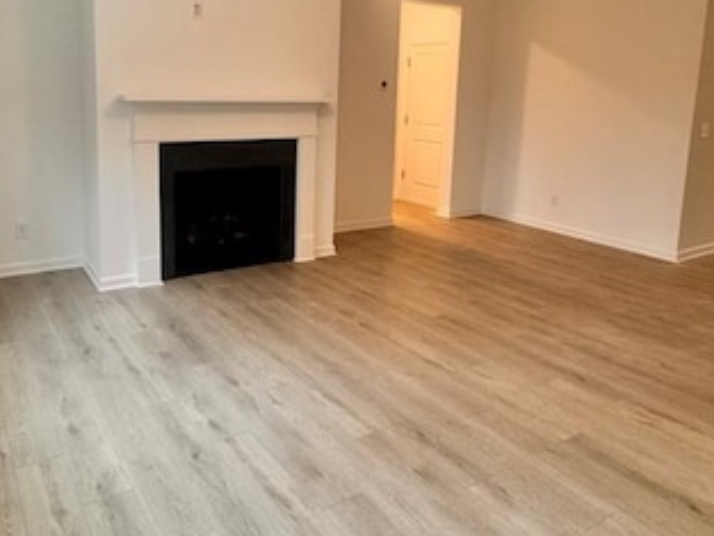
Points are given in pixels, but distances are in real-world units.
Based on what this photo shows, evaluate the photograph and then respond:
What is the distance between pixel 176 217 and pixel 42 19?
64.0 inches

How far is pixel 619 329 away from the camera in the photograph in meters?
3.83

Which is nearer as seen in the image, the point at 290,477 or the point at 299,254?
the point at 290,477

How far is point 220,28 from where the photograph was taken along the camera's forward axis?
12.9 ft

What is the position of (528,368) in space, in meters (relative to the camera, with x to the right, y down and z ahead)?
(0.83, 0.46, 3.25)

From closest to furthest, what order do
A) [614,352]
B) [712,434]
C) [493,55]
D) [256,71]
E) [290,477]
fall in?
[290,477] → [712,434] → [614,352] → [256,71] → [493,55]

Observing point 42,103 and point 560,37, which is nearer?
point 42,103

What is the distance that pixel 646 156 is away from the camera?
533 centimetres

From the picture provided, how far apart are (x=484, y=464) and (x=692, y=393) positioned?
1.28 m

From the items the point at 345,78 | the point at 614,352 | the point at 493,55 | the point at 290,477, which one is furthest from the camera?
the point at 493,55

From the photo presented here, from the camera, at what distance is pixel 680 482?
245 centimetres

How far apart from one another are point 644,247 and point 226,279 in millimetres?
3585

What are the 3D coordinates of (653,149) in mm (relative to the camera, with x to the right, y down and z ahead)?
(2442, -1037, 5269)

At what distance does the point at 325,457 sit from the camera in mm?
2409

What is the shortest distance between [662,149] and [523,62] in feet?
5.37

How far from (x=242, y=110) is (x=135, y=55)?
32.5 inches

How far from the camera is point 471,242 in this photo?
18.4 feet

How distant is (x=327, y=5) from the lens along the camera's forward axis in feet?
14.3

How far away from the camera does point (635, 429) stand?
109 inches

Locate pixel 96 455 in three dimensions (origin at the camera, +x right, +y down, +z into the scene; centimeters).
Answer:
(-98, 68, 230)

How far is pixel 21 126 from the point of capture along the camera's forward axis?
385 cm

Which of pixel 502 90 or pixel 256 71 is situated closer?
pixel 256 71

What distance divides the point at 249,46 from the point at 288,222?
1.36 metres
